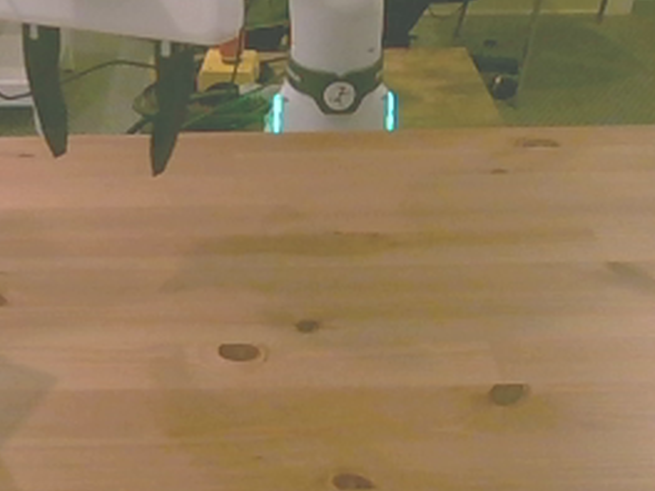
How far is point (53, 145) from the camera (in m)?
0.71
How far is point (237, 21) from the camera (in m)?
0.62
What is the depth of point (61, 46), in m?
0.70
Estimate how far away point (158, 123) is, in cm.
66.1
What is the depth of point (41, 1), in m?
0.67
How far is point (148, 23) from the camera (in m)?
0.63
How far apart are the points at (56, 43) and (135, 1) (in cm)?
8.8
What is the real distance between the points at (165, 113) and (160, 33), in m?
0.06
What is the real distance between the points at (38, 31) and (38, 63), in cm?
2.3
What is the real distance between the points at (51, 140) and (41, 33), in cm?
7.9
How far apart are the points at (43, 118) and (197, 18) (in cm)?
15.8
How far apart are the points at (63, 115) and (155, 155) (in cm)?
9.0
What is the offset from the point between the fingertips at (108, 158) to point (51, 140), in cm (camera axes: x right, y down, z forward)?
-4.3, -1.3, 0.6
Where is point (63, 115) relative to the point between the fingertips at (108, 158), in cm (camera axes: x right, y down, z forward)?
-3.4, -3.2, 1.1
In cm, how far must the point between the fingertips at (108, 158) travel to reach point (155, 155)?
5.0
